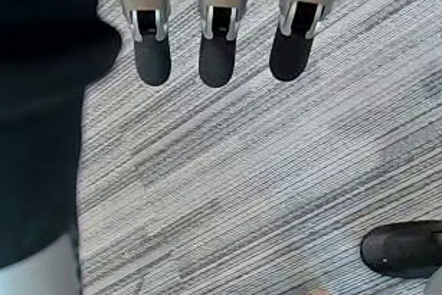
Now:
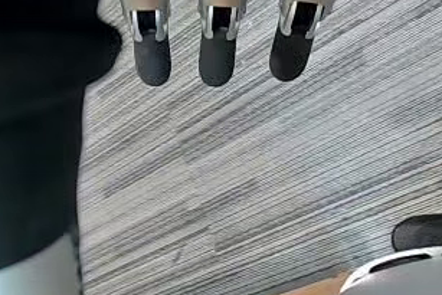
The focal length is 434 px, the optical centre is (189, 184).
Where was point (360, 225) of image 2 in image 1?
[328, 238]
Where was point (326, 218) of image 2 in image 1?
[293, 234]
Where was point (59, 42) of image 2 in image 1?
on the gripper
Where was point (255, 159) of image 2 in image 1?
[216, 177]
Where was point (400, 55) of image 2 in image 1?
[353, 67]
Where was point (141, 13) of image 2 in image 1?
on the gripper
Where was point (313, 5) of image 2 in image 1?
on the gripper
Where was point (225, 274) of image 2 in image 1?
out of view
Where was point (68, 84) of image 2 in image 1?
on the gripper
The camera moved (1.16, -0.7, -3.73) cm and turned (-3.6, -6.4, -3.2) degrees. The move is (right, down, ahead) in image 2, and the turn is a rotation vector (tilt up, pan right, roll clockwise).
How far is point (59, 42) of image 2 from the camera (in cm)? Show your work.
Same point in image 1: it moves with the camera, so can't triangulate
Depth ~ 4.9 cm
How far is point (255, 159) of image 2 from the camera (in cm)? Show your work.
Same point in image 1: (216, 177)
Lens distortion: small
With the camera's turn undone = (216, 177) rotated by (3.6, 6.4, 3.2) degrees = (266, 152)
Shift in x = 266 - 255 = 11 px
Pixels from centre = 266 - 189 = 77 px
Depth = (focal length * move right - pixels from centre * move ahead) / shift = (434 * 1.16 - 77 * (-3.73)) / 11 = (503.44 - (-287.21)) / 11 = 790.65 / 11 = 71.9 cm
